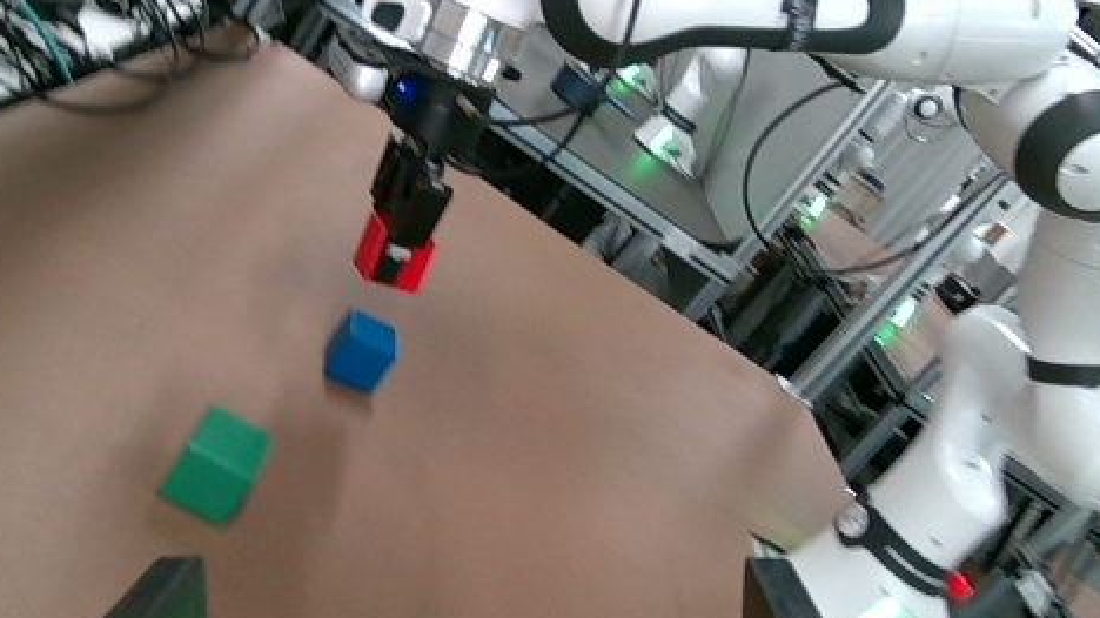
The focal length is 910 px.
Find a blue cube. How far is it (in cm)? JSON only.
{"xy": [365, 344], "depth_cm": 82.6}
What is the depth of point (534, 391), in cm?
106.4
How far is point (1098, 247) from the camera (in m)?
0.817
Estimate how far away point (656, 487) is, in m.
1.057
